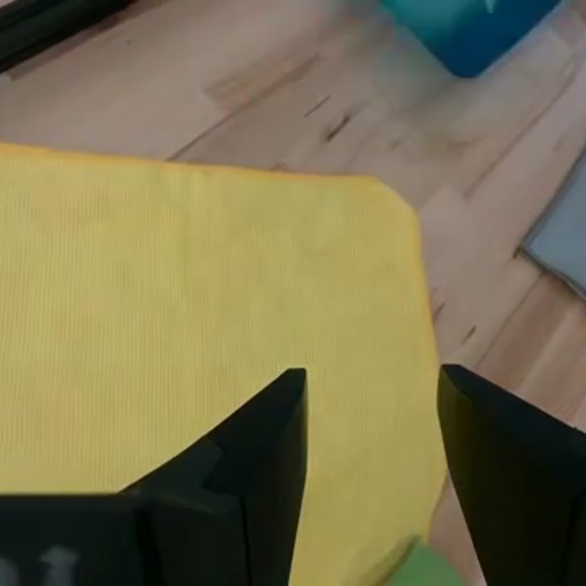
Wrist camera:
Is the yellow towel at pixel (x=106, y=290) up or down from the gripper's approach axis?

down

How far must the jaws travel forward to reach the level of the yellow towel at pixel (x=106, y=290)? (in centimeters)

17.0

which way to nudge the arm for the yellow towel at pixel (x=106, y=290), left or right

left

